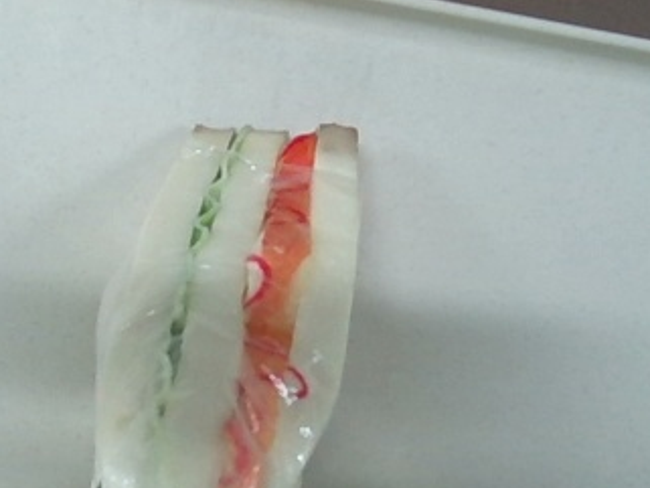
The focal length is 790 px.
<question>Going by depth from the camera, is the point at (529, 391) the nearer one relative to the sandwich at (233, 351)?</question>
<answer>no</answer>
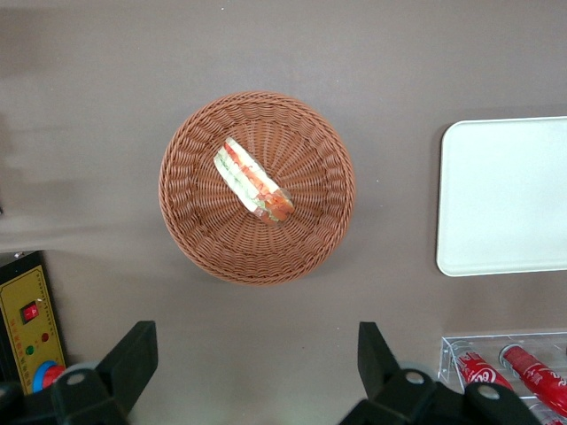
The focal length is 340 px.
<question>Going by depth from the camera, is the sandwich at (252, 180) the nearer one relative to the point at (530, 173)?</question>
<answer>yes</answer>
